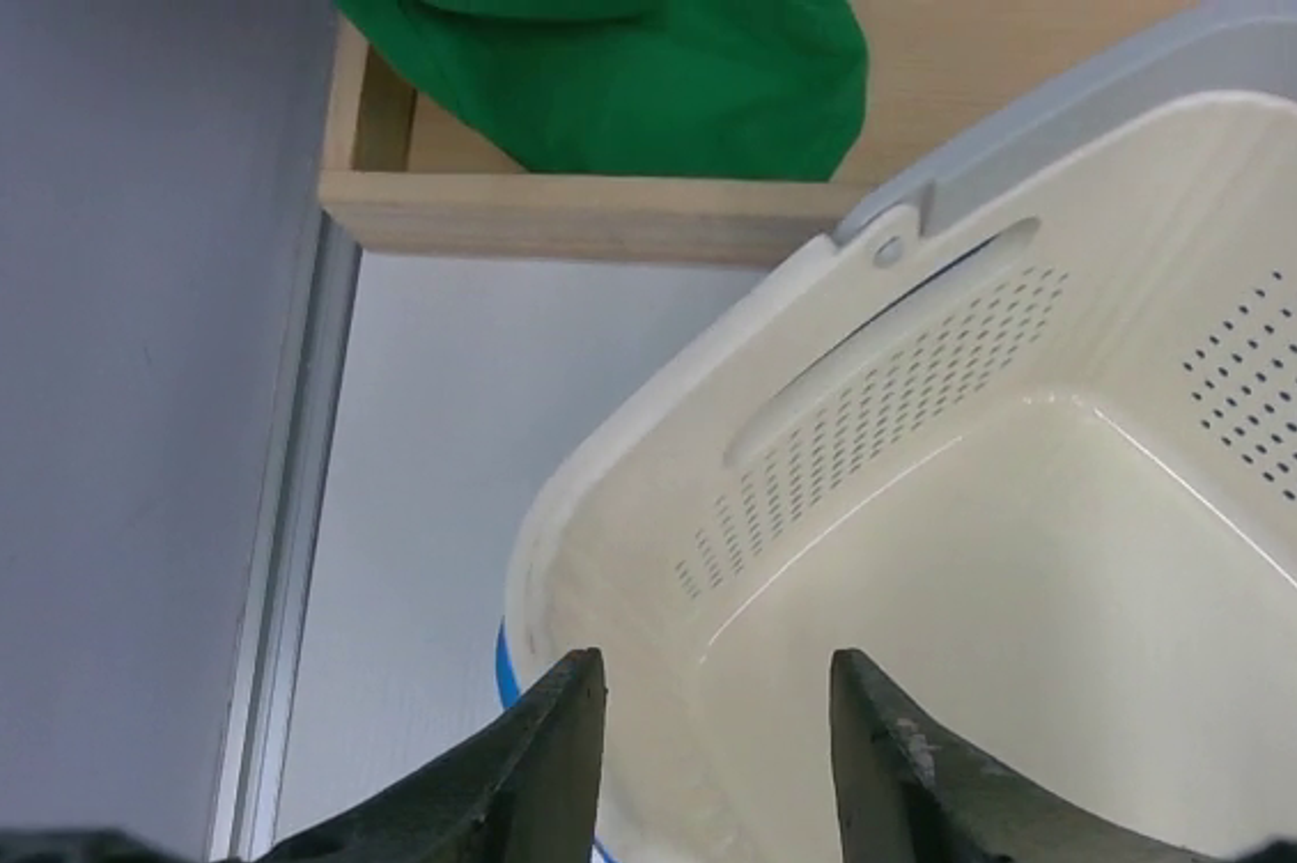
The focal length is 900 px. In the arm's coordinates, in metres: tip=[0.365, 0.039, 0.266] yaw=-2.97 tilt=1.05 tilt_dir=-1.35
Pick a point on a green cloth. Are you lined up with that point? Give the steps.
Green cloth: at (747, 90)
Spot straight below the gripper: (770, 689)
Gap right in the image ≈ -0.005 m
Gap up in the image ≈ 0.275 m
Image right, in the arm's axes = (cos(yaw), sin(yaw)) = (cos(-2.97), sin(-2.97)) = (-0.985, -0.171)
Image up, in the arm's axes = (-sin(yaw), cos(yaw)) = (0.171, -0.985)
Move = gap right × image right + gap up × image up = -0.005 × (-0.985, -0.171) + 0.275 × (0.171, -0.985) = (0.052, -0.270) m
Goal = tip + move = (0.365, 0.039) + (0.052, -0.270) = (0.417, -0.231) m
Length of the move = √(0.052² + (-0.270)²) = 0.275 m
Lined up (within 0.02 m)? 0.275 ≥ 0.02, so no
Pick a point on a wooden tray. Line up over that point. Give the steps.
Wooden tray: at (416, 182)
Spot straight below the gripper: (770, 689)
Gap right in the image ≈ -0.146 m
Gap up in the image ≈ 0.216 m
Image right, in the arm's axes = (cos(yaw), sin(yaw)) = (cos(-2.97), sin(-2.97)) = (-0.985, -0.171)
Image up, in the arm's axes = (-sin(yaw), cos(yaw)) = (0.171, -0.985)
Move = gap right × image right + gap up × image up = -0.146 × (-0.985, -0.171) + 0.216 × (0.171, -0.985) = (0.181, -0.188) m
Goal = tip + move = (0.365, 0.039) + (0.181, -0.188) = (0.546, -0.149) m
Length of the move = √(0.181² + (-0.188)²) = 0.261 m
Lined up before moving (within 0.02 m)? 0.261 ≥ 0.02, so no
